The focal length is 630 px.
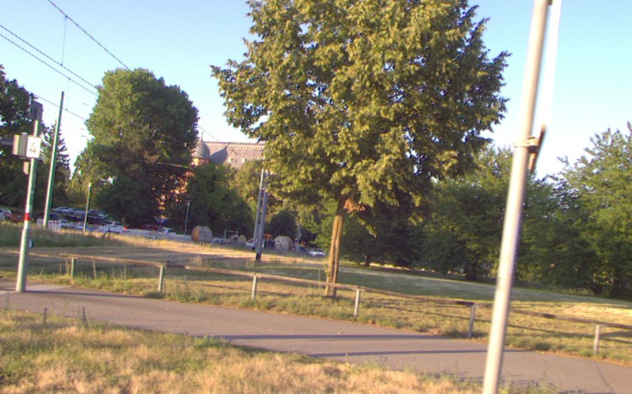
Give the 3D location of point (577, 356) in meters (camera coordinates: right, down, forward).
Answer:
(4.70, 2.76, 10.94)

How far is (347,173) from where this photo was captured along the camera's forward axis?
47.4 ft

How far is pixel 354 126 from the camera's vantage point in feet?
49.1

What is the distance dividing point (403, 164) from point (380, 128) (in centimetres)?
119

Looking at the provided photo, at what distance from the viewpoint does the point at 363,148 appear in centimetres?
1395

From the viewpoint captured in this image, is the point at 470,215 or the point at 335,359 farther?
the point at 470,215

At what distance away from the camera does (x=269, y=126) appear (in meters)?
16.1

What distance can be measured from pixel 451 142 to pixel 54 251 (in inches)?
730

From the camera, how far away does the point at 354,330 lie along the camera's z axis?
1124cm

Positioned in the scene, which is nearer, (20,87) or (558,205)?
(558,205)

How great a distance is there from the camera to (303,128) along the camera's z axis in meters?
14.9

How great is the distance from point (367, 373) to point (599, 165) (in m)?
33.5

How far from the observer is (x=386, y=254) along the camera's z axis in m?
53.7

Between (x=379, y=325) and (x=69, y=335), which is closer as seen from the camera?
(x=69, y=335)

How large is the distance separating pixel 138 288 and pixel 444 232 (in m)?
32.0

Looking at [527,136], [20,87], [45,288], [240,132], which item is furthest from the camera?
[20,87]

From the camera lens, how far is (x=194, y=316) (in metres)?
11.1

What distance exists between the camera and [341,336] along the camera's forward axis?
34.5 ft

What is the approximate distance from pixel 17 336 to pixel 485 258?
38.5 metres

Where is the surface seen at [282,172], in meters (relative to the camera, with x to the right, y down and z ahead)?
(-0.80, -0.55, 15.35)

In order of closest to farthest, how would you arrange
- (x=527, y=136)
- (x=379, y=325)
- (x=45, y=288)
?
(x=527, y=136), (x=379, y=325), (x=45, y=288)

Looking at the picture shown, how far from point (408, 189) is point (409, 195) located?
204 centimetres

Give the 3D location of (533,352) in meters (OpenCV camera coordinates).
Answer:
(3.87, 2.66, 10.86)
